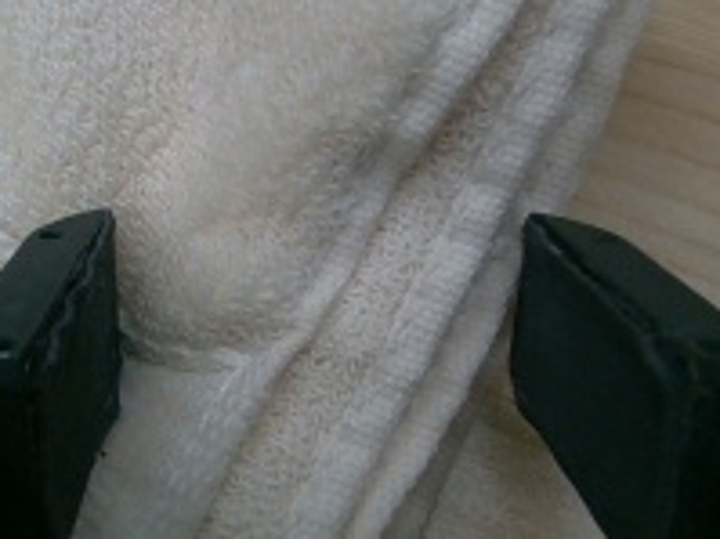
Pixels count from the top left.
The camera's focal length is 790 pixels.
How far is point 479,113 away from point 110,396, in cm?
5.2 centimeters.
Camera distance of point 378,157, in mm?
91 millimeters.
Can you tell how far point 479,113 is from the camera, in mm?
93 millimeters.
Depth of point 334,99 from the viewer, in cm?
9.1 centimeters.
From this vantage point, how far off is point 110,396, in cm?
7.7 centimeters.
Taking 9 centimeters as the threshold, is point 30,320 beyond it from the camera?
No.
